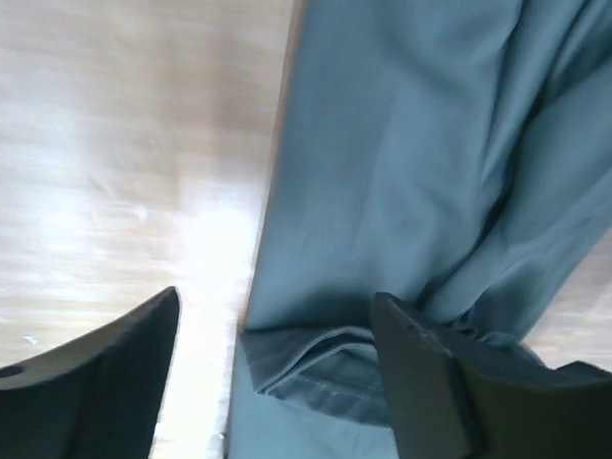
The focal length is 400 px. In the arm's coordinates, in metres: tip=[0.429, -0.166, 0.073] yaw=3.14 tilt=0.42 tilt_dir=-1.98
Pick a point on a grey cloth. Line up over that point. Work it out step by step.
Grey cloth: at (443, 177)
Where the gripper would land: (260, 232)
Offset right in the picture ≈ 0.083 m
Offset up in the picture ≈ 0.028 m
Picture right, in the arm's axes = (cos(yaw), sin(yaw)) = (cos(3.14), sin(3.14)) = (-1.000, 0.002)
Picture up, in the arm's axes = (-sin(yaw), cos(yaw)) = (-0.002, -1.000)
Move = offset right × picture right + offset up × picture up = 0.083 × (-1.000, 0.002) + 0.028 × (-0.002, -1.000) = (-0.083, -0.028) m
Target = tip + move = (0.429, -0.166) + (-0.083, -0.028) = (0.346, -0.194) m
Distance to move = √((-0.083)² + (-0.028)²) = 0.088 m
Lined up before the move (within 0.02 m)? 0.088 ≥ 0.02, so no
